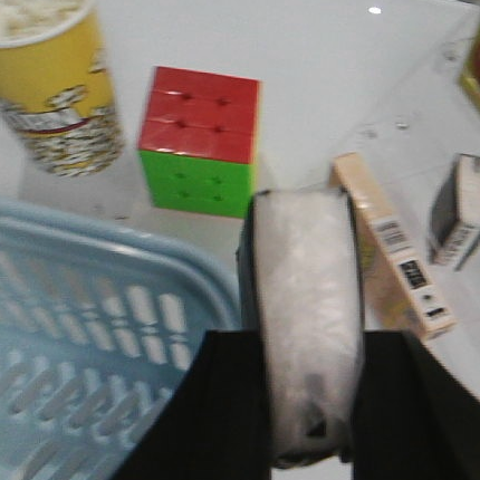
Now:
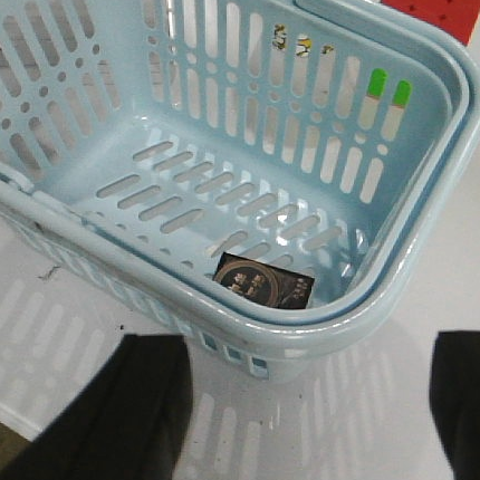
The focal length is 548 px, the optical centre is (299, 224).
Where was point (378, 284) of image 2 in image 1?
out of view
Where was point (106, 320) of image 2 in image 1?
out of view
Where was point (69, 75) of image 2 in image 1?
out of view
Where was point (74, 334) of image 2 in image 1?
out of view
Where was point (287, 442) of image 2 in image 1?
out of view
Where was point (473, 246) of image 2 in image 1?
hidden
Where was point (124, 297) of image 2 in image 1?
out of view
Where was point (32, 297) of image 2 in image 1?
out of view
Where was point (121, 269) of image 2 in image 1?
out of view
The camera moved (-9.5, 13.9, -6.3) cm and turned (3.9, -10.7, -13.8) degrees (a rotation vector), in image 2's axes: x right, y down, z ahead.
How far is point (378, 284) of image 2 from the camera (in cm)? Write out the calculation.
Match in image 1: out of view, so can't triangulate
Depth by eye ≈ 24.3 cm
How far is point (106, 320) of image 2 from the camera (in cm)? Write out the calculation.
Match in image 1: out of view, so can't triangulate
Depth by eye ≈ 41.6 cm
